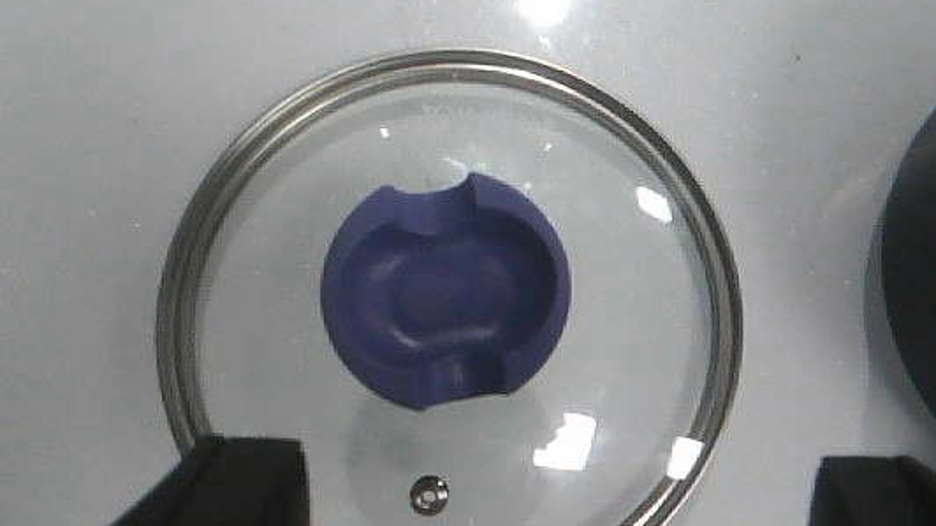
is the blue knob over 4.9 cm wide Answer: Yes.
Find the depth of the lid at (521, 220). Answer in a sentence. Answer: In this image, the depth of the lid at (521, 220) is roughly 21.9 cm.
